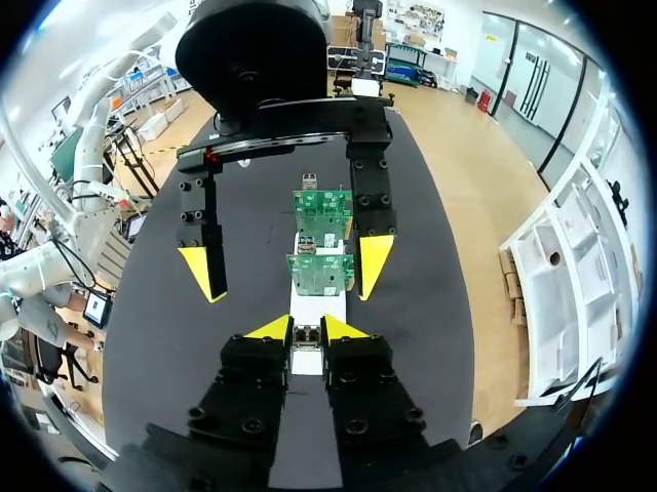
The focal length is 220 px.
<question>Need the farther of the spot at <199, 120> and the white holder at <308, 304> from the camera.</question>
<answer>It would be the spot at <199, 120>.</answer>
<question>What is the direct line distance between the white holder at <308, 304> and the spot at <304, 380>? I need it in centimetres.</question>
<answer>About 11.0 centimeters.</answer>
<question>Which one is farther, camera-wise: the spot at <151, 257> or the spot at <304, 380>?</question>
<answer>The spot at <151, 257>, I'd say.</answer>
<question>What distance is the spot at <340, 298> from the camera at? I need it in centimetres.</question>
<answer>Close to 28.8 centimeters.</answer>
